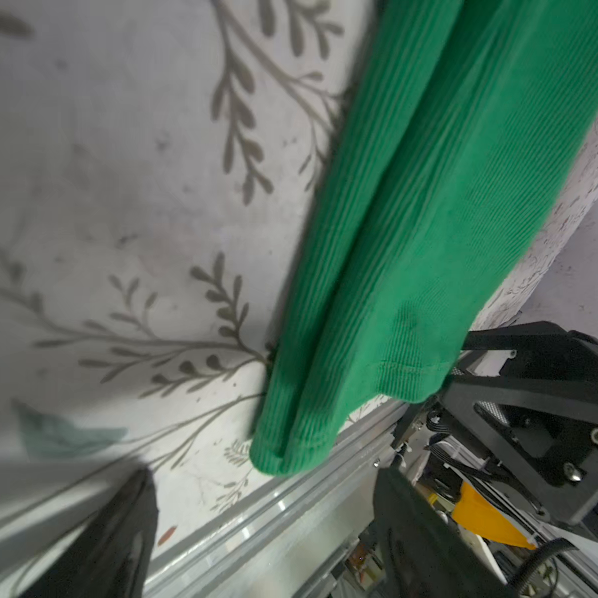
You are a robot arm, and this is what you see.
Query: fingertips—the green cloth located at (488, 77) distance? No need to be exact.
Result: 4 inches
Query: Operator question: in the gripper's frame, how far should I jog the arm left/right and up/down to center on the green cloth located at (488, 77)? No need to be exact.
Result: right 2 inches; up 4 inches
